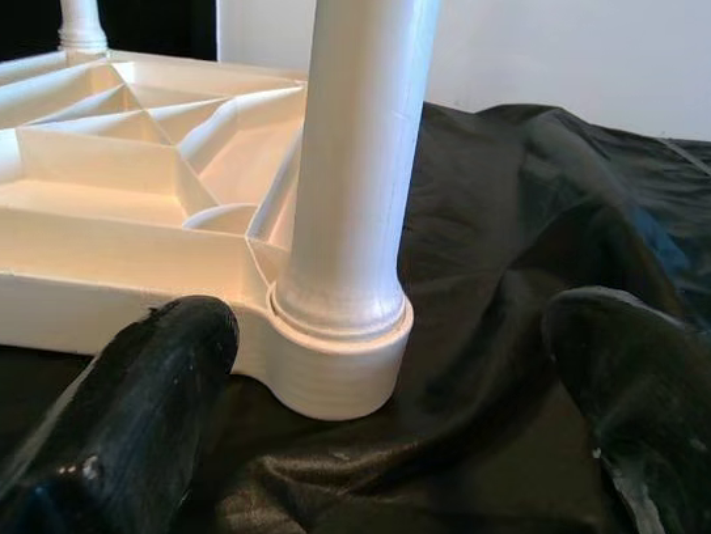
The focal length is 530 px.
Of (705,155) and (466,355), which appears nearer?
(466,355)

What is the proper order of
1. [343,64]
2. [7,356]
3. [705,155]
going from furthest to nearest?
[705,155], [7,356], [343,64]

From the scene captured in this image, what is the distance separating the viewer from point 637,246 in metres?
0.230

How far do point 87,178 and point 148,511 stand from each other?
12.24 inches

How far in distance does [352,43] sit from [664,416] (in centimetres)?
10.7

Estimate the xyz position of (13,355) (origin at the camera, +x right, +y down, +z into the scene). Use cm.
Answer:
(-12.6, 3.3, 19.3)

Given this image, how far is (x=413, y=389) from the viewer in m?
0.193

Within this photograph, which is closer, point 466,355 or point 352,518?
point 352,518

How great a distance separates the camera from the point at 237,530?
135 millimetres

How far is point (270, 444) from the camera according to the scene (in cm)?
16.4

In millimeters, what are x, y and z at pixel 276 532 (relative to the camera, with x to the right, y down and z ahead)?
(-20, 68, 136)

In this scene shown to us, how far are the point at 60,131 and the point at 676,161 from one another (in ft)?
1.991

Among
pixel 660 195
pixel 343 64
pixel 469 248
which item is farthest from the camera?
pixel 660 195

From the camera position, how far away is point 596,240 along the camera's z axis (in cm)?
25.4

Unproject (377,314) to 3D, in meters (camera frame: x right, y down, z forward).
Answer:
(0.007, 0.015, 0.173)

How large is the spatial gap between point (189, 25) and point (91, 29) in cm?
29.1

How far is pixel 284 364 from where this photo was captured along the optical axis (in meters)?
0.175

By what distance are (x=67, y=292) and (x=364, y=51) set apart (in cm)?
13.3

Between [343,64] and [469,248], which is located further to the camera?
[469,248]

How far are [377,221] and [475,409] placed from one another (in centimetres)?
7.3

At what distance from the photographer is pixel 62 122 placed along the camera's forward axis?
343 millimetres

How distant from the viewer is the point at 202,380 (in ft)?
0.276

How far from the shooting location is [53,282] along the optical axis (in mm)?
185
